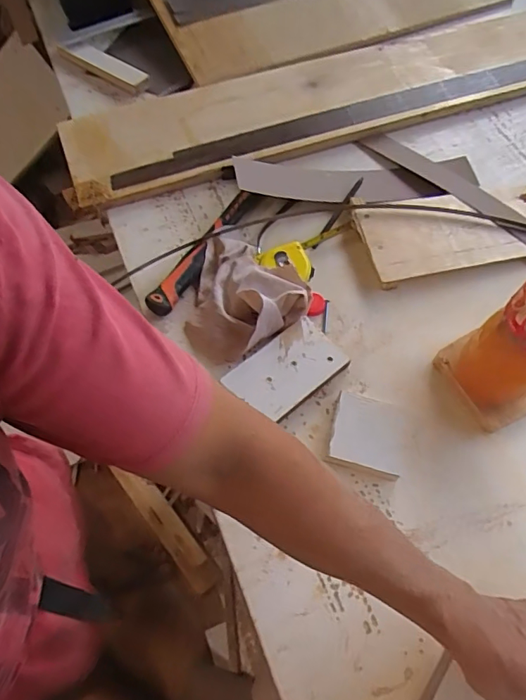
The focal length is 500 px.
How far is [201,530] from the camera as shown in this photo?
120.9 centimetres

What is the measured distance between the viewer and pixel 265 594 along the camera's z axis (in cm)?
48.4

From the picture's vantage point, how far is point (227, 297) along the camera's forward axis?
1.988 ft

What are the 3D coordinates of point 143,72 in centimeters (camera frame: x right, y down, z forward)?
(-19.2, -44.6, 79.9)

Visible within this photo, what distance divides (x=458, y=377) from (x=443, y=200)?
26.7 centimetres

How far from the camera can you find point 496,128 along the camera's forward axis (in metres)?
0.780

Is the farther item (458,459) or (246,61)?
(246,61)

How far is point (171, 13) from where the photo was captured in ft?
2.732

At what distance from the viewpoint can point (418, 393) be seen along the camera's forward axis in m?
0.576

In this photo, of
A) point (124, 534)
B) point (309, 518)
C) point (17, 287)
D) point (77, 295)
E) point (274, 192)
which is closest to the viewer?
point (17, 287)

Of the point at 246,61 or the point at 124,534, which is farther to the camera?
the point at 124,534

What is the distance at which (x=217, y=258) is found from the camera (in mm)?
640

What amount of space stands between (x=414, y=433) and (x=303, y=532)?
0.888 feet

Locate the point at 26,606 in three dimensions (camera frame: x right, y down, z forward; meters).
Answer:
(-0.164, 0.179, 0.346)

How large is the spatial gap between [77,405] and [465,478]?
1.453 feet

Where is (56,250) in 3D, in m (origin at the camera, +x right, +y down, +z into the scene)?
(-0.094, -0.045, 0.226)

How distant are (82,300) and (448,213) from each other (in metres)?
0.577

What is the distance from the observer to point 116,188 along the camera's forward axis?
0.710 metres

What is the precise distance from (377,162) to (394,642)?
2.045 ft

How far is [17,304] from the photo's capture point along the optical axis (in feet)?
0.661

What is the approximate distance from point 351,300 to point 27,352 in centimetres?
48.1

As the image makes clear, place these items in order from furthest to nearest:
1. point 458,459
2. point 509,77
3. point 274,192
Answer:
1. point 509,77
2. point 274,192
3. point 458,459

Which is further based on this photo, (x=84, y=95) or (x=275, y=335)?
(x=84, y=95)
